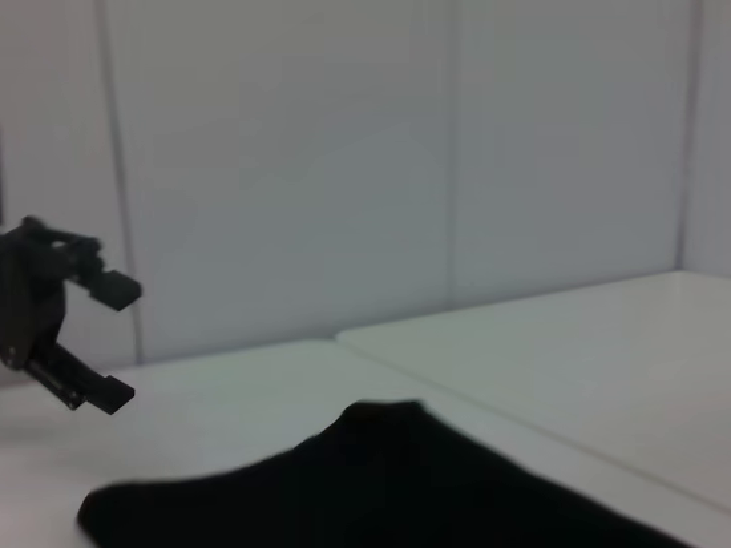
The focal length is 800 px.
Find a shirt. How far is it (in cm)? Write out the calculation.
Location: (431, 530)
Edge pixels: (79, 518), (627, 518)
Apparent span = 627 - 79 = 548 px
True span ≈ 31.7 cm
Depth = focal length × true span / apparent span = 800 × 31.7 / 548 = 46.3 cm
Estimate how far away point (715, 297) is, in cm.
101.9
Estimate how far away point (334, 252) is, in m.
0.880
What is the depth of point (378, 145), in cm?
87.3
